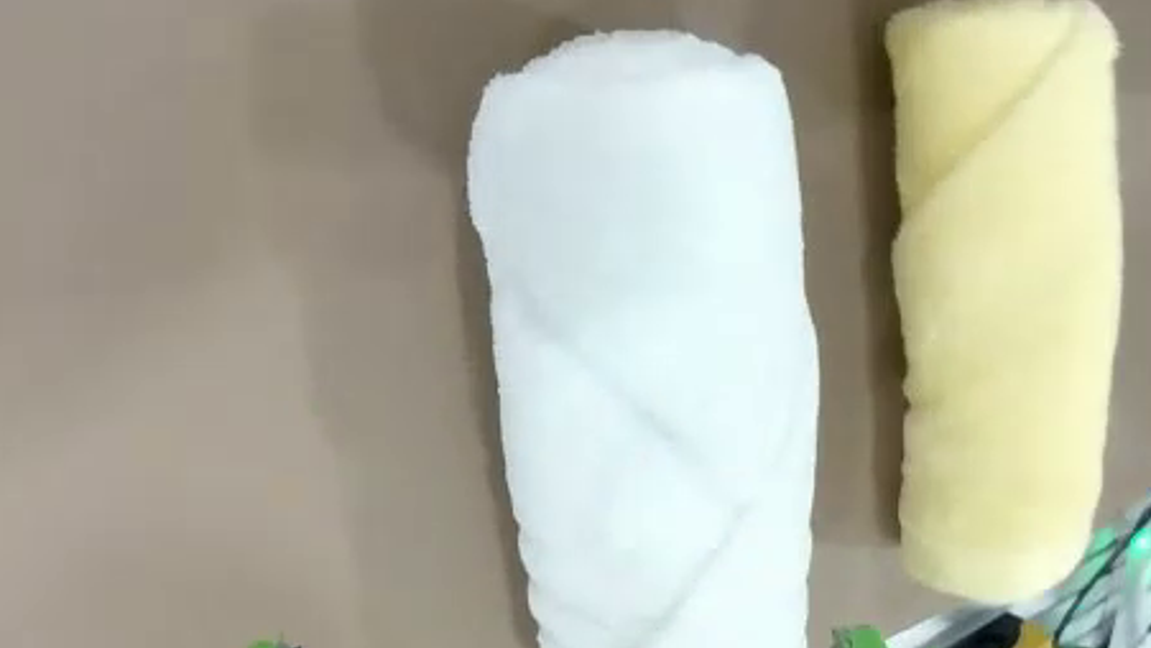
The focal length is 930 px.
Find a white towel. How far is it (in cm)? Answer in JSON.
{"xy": [657, 414], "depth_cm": 21.6}
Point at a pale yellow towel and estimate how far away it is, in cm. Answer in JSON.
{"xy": [1006, 281], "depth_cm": 27.1}
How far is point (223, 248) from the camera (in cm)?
23.6
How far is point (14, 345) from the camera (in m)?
0.220
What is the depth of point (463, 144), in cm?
25.2
